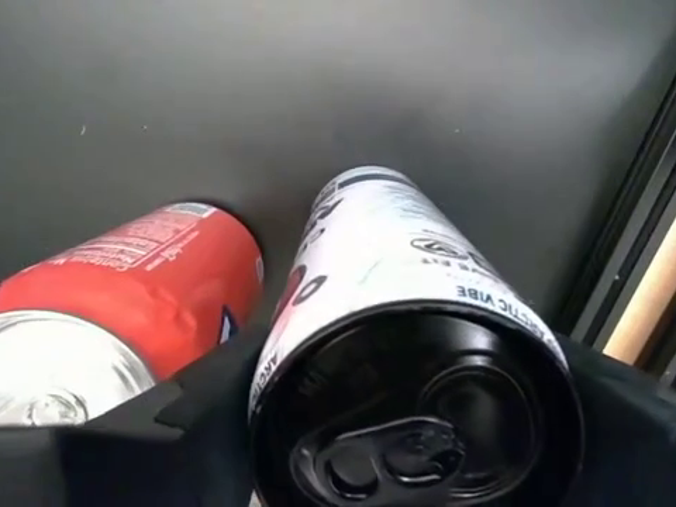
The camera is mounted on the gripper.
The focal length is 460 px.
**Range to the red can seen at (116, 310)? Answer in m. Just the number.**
0.110

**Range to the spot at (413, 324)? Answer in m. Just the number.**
0.069

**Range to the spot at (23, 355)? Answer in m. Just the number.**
0.106

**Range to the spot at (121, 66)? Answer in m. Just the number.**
0.203

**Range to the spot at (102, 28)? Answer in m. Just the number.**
0.199

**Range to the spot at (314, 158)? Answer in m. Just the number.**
0.213

